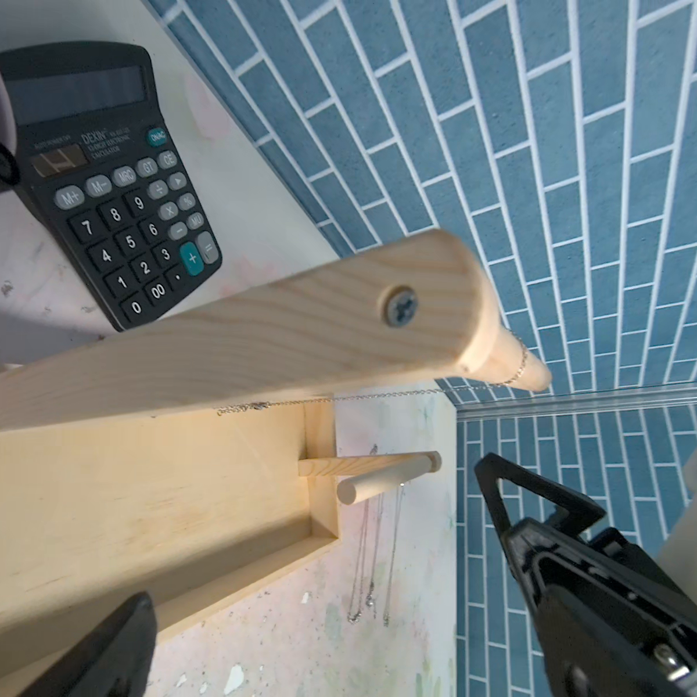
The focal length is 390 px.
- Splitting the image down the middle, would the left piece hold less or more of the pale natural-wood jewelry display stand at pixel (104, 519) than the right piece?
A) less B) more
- B
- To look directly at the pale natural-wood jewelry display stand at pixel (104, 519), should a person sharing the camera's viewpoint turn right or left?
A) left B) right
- A
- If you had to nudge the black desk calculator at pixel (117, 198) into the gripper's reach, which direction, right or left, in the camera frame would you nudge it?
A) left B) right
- B
